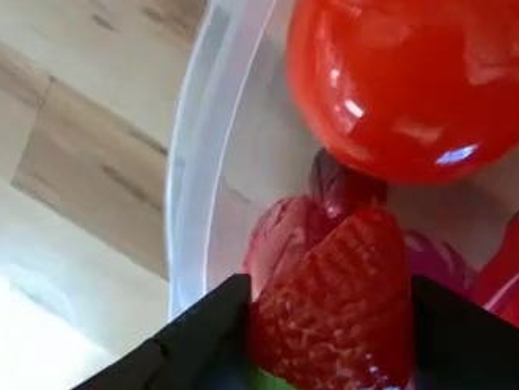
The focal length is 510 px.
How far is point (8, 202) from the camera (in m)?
0.171
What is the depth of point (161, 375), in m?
0.063
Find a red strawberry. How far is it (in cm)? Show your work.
Position in the image: (329, 316)
Endpoints: (252, 305), (411, 305)
Size in the image = 411 - 252 = 159 px
Real size ~ 2.8 cm
Distance = focal length * real size / size in the image = 510 * 2.8 / 159 = 9.0 cm
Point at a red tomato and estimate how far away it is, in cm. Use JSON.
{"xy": [428, 44], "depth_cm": 8.6}
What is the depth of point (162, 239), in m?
0.167
